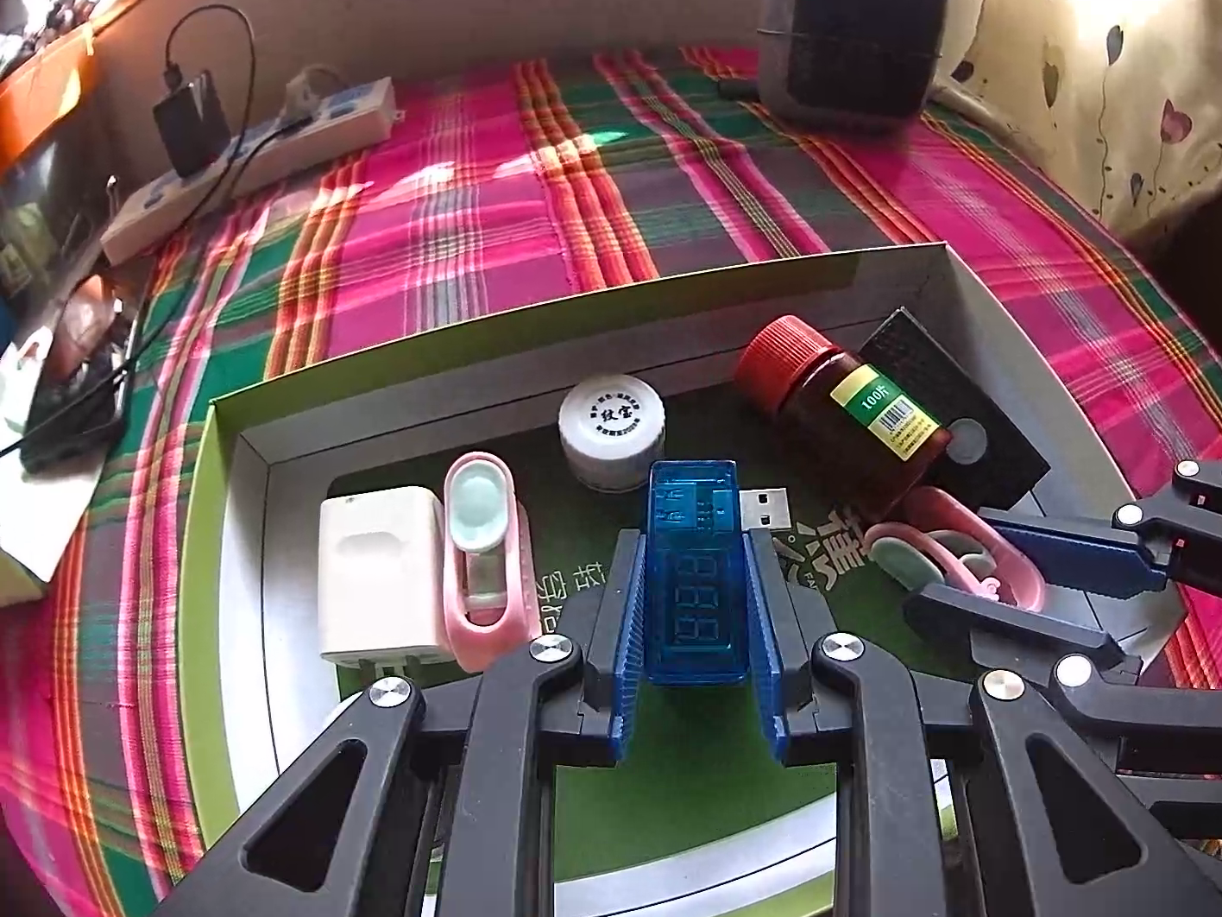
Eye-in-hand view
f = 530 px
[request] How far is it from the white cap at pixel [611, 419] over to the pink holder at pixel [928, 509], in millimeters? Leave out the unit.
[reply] 85
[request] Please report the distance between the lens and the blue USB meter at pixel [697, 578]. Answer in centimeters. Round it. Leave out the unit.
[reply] 11
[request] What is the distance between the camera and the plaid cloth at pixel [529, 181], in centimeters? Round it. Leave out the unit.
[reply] 23
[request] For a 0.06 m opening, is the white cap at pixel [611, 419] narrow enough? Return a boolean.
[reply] True
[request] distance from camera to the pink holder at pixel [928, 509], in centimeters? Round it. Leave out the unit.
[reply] 13
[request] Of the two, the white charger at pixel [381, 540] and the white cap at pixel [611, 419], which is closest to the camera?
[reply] white charger
